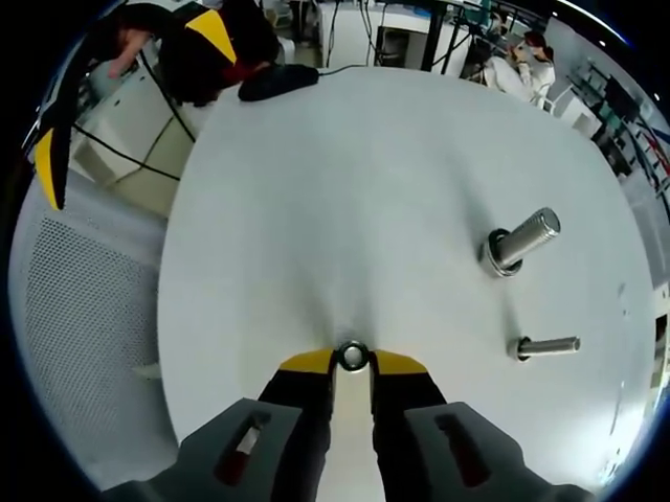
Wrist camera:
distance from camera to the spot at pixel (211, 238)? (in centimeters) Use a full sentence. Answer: Measured from the camera, the spot at pixel (211, 238) is 15.0 cm away.
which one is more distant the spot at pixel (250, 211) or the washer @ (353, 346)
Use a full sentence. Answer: Between the spot at pixel (250, 211) and the washer @ (353, 346), the greater distance from the camera belongs to the spot at pixel (250, 211).
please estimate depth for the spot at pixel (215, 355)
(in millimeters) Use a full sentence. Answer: From the lens, the spot at pixel (215, 355) is about 120 mm away.
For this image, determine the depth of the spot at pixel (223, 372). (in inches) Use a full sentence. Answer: The camera sees the spot at pixel (223, 372) at a depth of 4.6 in.
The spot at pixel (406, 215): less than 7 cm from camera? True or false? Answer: False
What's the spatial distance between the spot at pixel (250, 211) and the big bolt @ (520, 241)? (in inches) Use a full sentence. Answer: As the crow flies, the spot at pixel (250, 211) to the big bolt @ (520, 241) is 7.4 in.
